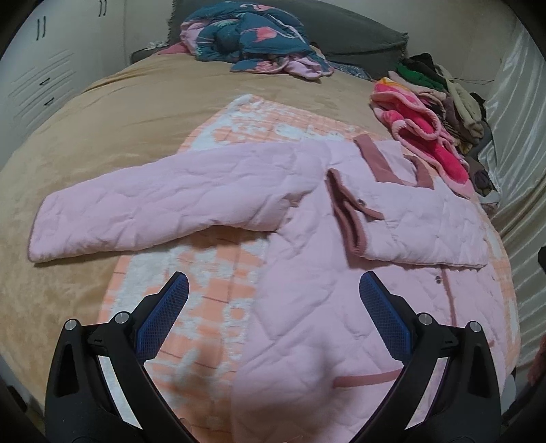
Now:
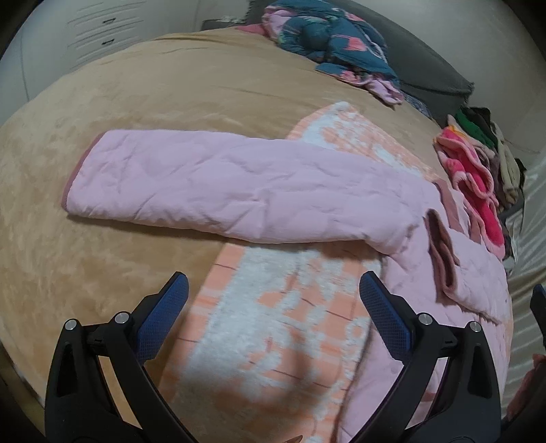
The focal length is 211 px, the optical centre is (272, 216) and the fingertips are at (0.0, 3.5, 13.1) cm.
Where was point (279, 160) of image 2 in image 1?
[157, 177]
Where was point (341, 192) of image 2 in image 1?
[203, 187]
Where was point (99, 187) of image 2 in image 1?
[45, 239]
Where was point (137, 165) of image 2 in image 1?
[64, 216]
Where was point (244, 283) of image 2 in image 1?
[133, 282]
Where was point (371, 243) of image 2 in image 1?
[235, 225]
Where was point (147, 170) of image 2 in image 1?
[69, 218]
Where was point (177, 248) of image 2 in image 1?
[94, 267]
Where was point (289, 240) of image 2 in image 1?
[155, 242]
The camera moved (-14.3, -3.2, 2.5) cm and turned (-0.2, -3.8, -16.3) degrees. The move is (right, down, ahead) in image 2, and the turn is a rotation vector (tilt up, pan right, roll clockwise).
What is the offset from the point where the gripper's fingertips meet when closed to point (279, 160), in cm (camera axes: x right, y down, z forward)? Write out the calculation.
Match in image 1: (157, 177)
Lens distortion: too large to triangulate
Estimated depth ≈ 25.7 cm
Right of the camera ≈ 0.9 cm
Down from the camera ≈ -7.0 cm
From the fingertips = (right, down, depth) - fingertips = (0.9, -7.0, 25.7) - (0.0, 3.5, 13.1) = (0.9, -10.5, 12.6) cm
If I closed now, would that point be between the fingertips? no
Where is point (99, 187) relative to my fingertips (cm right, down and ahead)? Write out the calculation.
Match in image 1: (45, 239)
Lens distortion: too large to triangulate
Estimated depth ≈ 17.3 cm
Right of the camera ≈ -19.2 cm
Down from the camera ≈ -3.3 cm
From the fingertips = (right, down, depth) - fingertips = (-19.2, -3.3, 17.3) - (0.0, 3.5, 13.1) = (-19.2, -6.8, 4.2) cm
If I closed now, would that point be between the fingertips? no
